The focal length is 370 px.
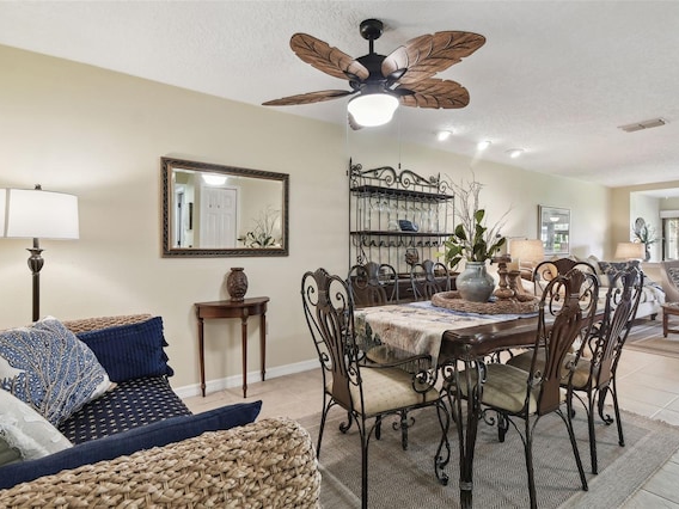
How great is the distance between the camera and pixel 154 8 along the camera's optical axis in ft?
6.80

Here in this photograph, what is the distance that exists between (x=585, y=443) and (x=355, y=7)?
2888mm

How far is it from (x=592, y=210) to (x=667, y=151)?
2.64 m

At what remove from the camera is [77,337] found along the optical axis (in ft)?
6.03

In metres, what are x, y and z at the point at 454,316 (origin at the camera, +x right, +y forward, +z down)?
(0.67, 2.16, 0.36)

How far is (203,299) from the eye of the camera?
126 inches

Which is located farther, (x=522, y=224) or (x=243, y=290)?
(x=522, y=224)

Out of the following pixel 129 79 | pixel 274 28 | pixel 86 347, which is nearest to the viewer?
pixel 86 347

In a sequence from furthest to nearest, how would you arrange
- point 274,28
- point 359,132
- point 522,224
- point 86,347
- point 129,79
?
point 522,224 > point 359,132 > point 129,79 > point 274,28 > point 86,347

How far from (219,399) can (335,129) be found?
2.84 meters

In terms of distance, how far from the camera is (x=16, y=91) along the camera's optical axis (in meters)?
2.46

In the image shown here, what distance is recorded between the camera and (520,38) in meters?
2.33

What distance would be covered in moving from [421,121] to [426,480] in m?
3.25

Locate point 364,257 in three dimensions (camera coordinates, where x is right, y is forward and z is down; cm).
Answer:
(28, 422, 3)

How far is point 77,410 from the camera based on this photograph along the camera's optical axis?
5.03ft

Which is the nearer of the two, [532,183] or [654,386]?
[654,386]

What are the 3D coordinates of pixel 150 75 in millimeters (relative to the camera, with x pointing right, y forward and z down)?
(-1446, 2862, -1364)

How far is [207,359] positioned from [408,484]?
1.99m

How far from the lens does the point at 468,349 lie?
5.52ft

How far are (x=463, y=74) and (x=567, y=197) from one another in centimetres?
527

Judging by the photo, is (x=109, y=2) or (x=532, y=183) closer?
(x=109, y=2)

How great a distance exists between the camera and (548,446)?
2.26 m

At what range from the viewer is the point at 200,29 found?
2.26m
